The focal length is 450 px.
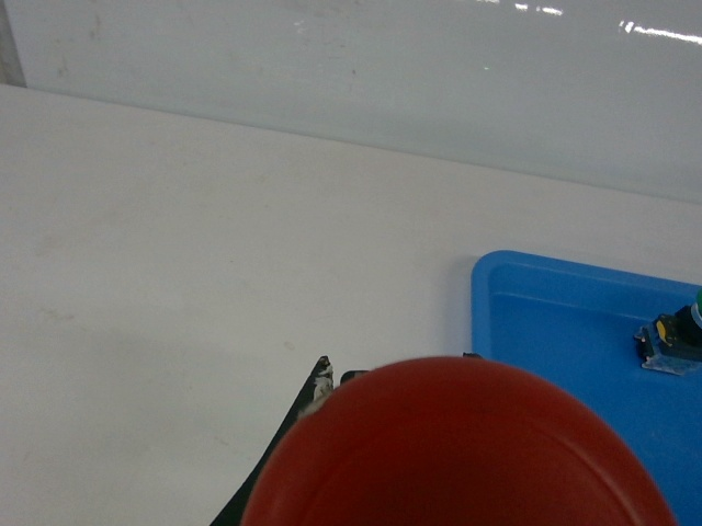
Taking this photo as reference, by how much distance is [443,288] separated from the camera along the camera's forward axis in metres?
0.375

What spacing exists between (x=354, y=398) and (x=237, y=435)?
0.794 ft

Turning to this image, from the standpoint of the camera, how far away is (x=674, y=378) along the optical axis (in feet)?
1.126

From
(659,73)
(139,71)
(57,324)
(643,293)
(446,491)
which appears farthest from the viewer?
(139,71)

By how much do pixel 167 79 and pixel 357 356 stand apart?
37.7 cm

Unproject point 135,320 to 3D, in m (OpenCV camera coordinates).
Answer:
(-0.166, 0.034, 0.327)

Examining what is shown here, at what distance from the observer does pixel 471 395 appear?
0.074 metres

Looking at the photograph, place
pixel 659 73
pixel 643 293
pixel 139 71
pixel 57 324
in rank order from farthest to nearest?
pixel 139 71 > pixel 659 73 > pixel 643 293 > pixel 57 324

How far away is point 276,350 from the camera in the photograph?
32.6 cm

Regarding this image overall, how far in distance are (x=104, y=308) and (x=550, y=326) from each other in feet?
1.134

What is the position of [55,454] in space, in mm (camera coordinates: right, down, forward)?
(-185, 109, 268)

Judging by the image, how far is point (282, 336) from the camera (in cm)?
33.2

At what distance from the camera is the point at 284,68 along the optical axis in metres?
0.464

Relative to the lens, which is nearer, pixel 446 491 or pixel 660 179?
pixel 446 491

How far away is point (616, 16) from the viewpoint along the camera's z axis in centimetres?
40.5

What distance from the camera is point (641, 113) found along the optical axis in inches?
18.04

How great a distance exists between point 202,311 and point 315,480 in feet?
0.971

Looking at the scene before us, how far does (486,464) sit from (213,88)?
1.678 ft

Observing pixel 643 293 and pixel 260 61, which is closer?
pixel 643 293

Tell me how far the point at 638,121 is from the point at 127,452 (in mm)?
547

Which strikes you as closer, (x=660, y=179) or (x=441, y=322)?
(x=441, y=322)

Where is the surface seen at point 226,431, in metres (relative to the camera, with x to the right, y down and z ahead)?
(-0.087, 0.102, 0.288)

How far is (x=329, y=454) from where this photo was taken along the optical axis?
6.7 centimetres
